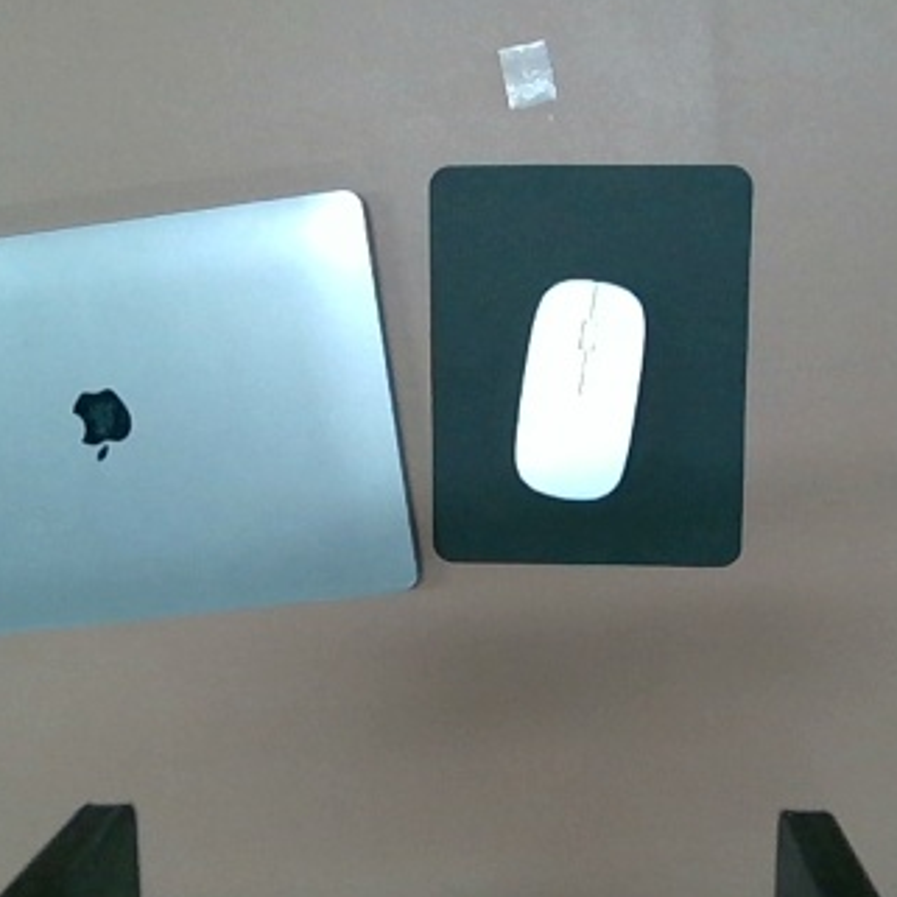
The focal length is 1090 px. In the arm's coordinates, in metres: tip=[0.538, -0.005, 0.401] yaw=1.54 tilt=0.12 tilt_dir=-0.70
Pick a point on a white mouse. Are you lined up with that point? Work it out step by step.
White mouse: at (585, 356)
Where the gripper would land: (564, 406)
Gap right in the image ≈ 0.010 m
Gap up in the image ≈ 0.026 m
Image right, in the arm's axes = (cos(yaw), sin(yaw)) = (cos(1.54), sin(1.54)) = (0.031, 1.000)
Image up, in the arm's axes = (-sin(yaw), cos(yaw)) = (-1.000, 0.031)
Move = gap right * image right + gap up * image up = 0.010 * (0.031, 1.000) + 0.026 * (-1.000, 0.031) = (-0.026, 0.011) m
New position = tip + move = (0.538, -0.005) + (-0.026, 0.011) = (0.512, 0.006) m
Length of the move = sqrt((-0.026)^2 + 0.011^2) = 0.028 m
Lined up (within 0.02 m)? 0.028 >= 0.02, so no
